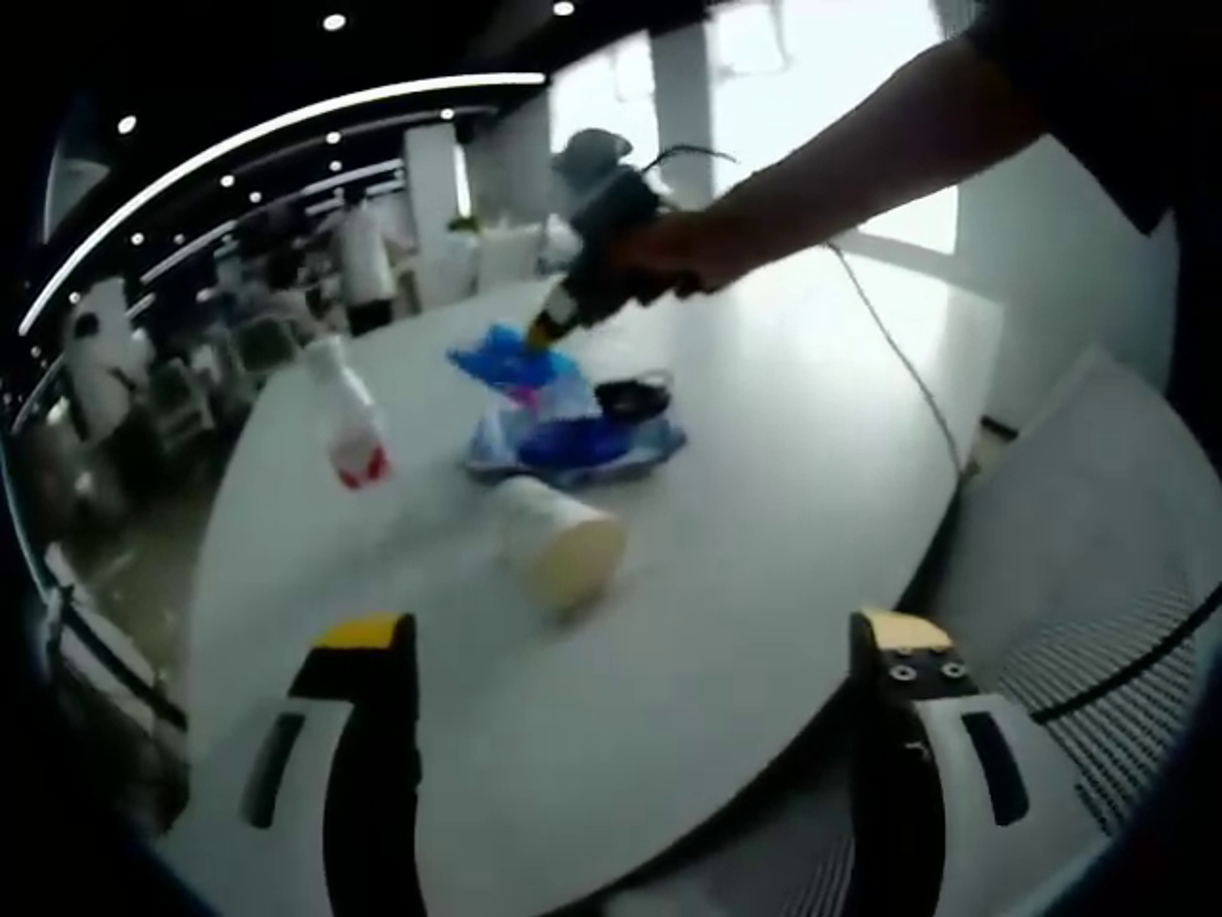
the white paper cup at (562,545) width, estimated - 8.0 centimeters.
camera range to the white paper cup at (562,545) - 22.5 centimeters.
